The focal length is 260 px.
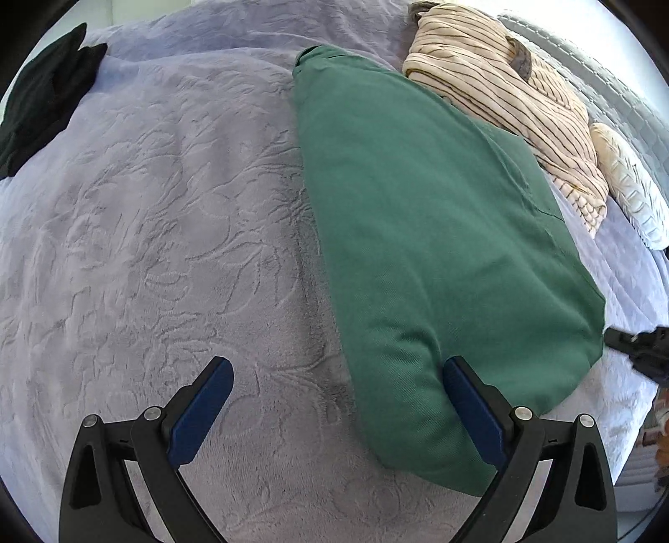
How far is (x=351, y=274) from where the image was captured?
0.409ft

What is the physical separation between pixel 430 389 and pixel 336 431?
58 millimetres

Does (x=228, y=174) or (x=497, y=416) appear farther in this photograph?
(x=228, y=174)

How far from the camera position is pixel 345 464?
118 mm

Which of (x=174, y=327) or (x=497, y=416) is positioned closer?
(x=497, y=416)

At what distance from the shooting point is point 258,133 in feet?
0.62

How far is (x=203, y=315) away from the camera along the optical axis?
0.450 ft

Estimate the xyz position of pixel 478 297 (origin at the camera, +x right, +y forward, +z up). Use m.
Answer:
(0.080, 0.128, -0.007)

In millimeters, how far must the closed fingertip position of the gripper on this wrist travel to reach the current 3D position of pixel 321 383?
22

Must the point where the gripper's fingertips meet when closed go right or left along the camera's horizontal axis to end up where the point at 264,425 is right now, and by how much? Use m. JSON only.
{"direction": "left", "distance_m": 0.038}

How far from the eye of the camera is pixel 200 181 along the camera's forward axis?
0.536 ft

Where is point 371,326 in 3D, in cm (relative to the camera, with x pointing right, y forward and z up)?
(1.6, 11.3, -1.9)

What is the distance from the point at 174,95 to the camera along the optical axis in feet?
0.66

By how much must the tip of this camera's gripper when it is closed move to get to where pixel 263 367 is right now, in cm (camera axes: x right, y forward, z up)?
(-3.9, 0.4, -1.1)

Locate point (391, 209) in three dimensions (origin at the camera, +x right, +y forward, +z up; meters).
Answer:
(0.031, 0.134, 0.041)

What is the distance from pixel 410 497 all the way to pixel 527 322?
12.8 centimetres

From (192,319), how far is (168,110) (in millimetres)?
237

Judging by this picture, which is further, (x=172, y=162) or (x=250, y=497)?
(x=172, y=162)

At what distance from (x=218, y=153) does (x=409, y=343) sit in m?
0.20

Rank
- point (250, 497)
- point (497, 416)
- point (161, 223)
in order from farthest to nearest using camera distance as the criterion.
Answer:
point (161, 223) → point (250, 497) → point (497, 416)

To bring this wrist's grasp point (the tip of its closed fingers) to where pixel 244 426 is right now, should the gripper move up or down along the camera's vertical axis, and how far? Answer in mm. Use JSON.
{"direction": "down", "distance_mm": 42}

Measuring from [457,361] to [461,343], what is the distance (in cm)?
2.2

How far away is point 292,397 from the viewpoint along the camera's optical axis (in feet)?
0.43

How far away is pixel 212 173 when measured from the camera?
167 millimetres

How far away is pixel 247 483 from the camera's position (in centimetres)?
10.4

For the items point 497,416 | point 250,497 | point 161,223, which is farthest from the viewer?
point 161,223

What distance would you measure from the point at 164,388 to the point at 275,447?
0.07 meters
